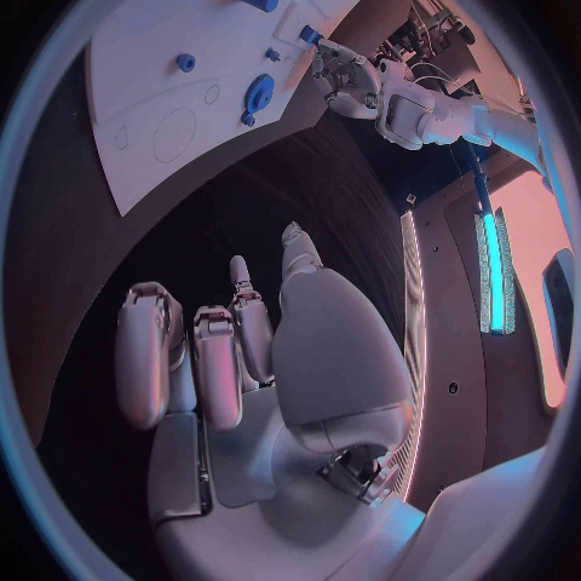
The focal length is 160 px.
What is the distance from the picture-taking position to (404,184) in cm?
230.7

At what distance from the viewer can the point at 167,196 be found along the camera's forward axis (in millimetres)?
217

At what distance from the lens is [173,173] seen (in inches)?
7.55

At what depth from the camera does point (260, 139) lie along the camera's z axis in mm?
369

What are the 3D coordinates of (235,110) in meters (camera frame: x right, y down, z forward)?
(-0.081, -0.232, 0.196)

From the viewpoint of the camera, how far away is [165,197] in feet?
0.698

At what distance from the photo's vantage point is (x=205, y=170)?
0.870 feet

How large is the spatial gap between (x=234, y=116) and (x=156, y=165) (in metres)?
0.143

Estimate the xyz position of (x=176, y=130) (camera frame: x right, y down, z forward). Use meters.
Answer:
(-0.132, -0.155, 0.135)

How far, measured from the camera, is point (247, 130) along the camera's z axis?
0.889 ft

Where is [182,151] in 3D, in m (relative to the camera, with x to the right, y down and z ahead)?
(-0.146, -0.157, 0.172)

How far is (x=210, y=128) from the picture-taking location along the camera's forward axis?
18.5cm

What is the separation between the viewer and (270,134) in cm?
39.0
